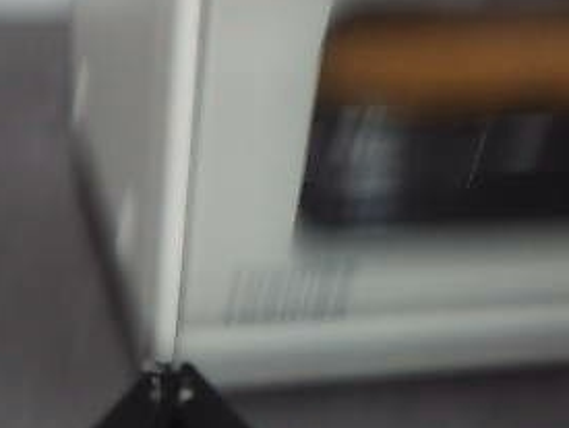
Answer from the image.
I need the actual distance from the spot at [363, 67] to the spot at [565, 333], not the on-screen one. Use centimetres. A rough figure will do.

14 centimetres.

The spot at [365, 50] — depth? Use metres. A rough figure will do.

0.26 metres.

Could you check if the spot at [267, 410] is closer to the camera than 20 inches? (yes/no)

Yes.

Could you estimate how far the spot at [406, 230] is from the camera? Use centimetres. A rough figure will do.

29 centimetres.

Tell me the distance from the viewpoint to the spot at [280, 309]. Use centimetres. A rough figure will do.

29 centimetres.

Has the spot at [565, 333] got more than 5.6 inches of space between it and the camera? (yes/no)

Yes.

